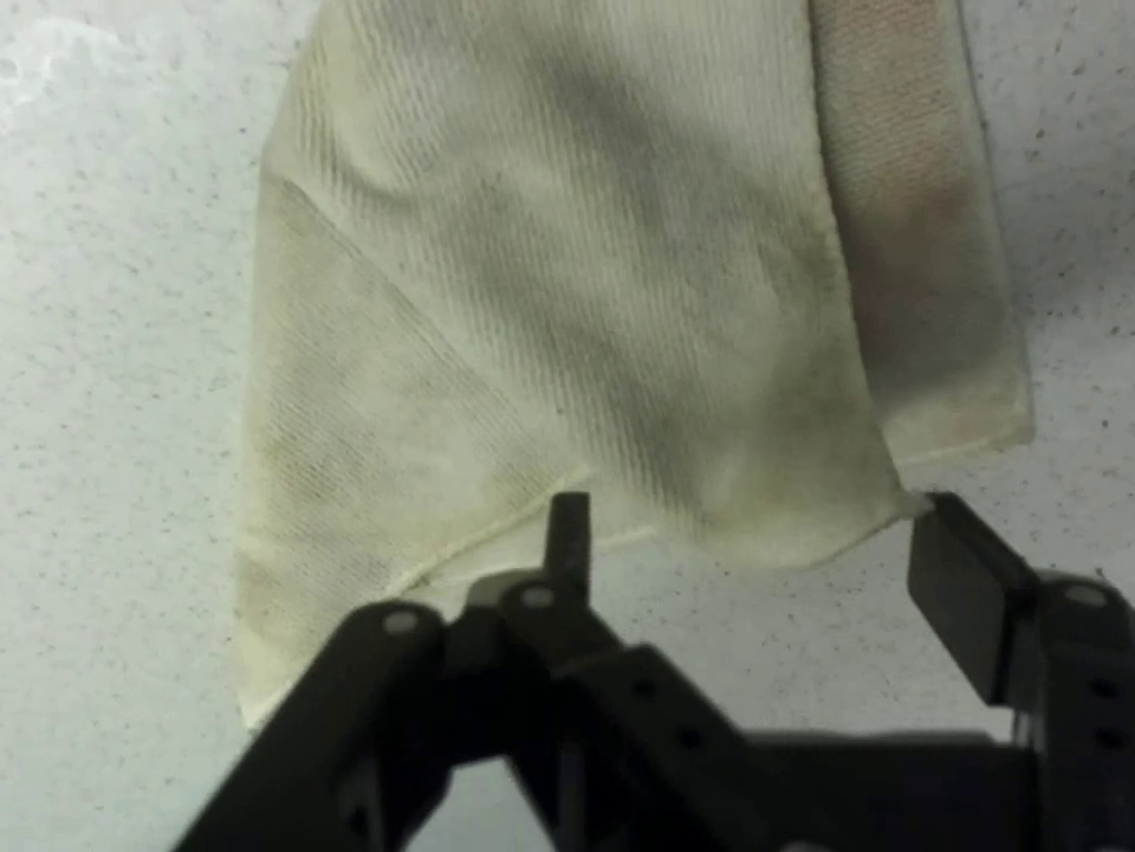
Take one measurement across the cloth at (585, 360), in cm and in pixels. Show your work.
True size ~ 20.9 cm
Edges: (252, 360), (1022, 360)
Apparent size = 1022 - 252 = 770 px
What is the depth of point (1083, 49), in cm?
19.6
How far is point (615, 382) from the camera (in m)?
0.215
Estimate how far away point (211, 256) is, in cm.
22.7
